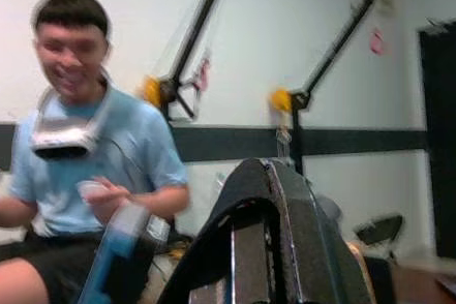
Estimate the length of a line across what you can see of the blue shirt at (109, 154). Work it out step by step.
True span ≈ 49.5 cm
Edges: (11, 193), (169, 131)
Span in pixels = √((169 − 11)² + (193 − 131)²) = 170 px
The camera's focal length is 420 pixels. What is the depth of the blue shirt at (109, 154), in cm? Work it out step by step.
Depth = focal length × true span / span in pixels = 420 × 49.5 / 170 = 122.3 cm
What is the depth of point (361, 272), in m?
0.072
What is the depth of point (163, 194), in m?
1.234
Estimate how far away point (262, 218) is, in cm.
7.5
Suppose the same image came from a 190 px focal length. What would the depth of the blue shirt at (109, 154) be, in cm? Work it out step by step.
Depth = focal length × true span / span in pixels = 190 × 49.5 / 170 = 55.3 cm
